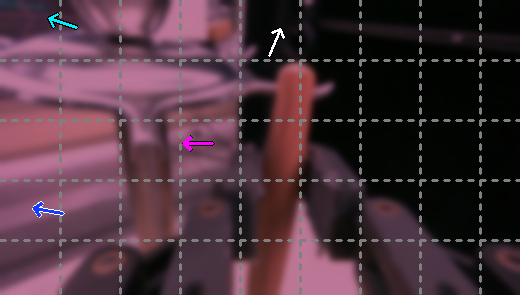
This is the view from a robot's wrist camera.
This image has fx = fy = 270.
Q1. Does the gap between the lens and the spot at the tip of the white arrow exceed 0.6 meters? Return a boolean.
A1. True

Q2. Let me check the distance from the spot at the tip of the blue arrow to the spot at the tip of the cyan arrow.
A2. 1.16 meters.

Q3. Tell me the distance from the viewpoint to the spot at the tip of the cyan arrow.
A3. 1.64 meters.

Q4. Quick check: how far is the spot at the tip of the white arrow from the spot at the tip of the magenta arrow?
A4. 1.44 meters.

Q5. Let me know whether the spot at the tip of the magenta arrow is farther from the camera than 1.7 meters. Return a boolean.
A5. True

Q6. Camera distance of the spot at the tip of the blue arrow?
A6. 1.58 meters.

